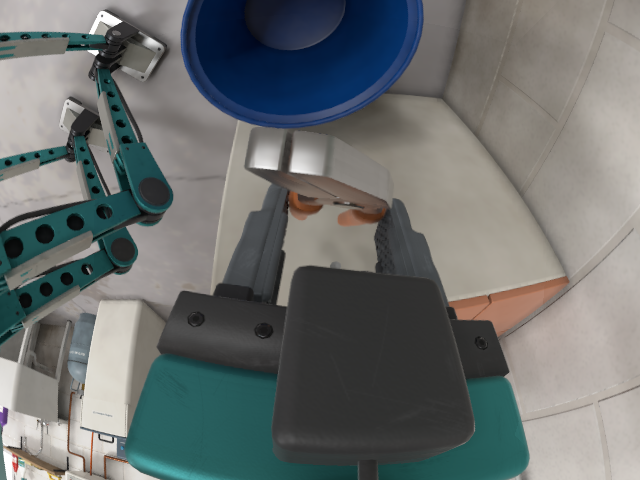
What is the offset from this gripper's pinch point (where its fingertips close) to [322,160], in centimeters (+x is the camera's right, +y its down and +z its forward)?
(-0.7, -0.1, -10.0)

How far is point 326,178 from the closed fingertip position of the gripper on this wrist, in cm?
9.9

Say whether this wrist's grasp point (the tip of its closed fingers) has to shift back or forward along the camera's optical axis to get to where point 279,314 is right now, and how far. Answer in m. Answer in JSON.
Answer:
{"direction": "back", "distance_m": 0.085}

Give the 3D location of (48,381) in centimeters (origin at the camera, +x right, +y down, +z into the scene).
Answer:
(-198.9, 103.7, 124.8)

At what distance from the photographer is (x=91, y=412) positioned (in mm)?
981

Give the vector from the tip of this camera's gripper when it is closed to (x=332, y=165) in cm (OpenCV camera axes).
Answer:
(-0.5, 0.0, -9.9)

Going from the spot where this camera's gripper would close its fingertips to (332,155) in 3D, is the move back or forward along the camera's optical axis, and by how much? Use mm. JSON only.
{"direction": "back", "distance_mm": 100}

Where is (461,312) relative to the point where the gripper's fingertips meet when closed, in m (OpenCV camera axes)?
(0.176, 0.110, 0.178)

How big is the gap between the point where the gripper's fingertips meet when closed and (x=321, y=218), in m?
0.249

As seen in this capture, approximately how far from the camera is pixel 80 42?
1.028ft

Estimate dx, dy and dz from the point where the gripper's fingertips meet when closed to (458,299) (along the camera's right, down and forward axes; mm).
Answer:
(169, 92, 177)

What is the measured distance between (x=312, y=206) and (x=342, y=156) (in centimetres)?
7.2

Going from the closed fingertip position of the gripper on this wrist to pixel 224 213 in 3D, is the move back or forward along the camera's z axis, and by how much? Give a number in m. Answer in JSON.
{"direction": "forward", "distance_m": 0.250}

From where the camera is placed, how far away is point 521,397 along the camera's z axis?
1.447ft

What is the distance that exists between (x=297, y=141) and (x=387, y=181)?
3.3 cm

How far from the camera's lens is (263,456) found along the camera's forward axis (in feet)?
0.142

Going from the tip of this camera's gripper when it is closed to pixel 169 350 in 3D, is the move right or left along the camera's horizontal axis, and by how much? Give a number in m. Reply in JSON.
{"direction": "left", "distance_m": 0.044}

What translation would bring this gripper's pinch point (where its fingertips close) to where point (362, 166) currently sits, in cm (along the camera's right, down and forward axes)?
(0.2, -0.2, -9.0)

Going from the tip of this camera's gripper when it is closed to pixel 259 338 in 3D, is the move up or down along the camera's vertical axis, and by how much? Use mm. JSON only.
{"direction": "down", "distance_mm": 39}
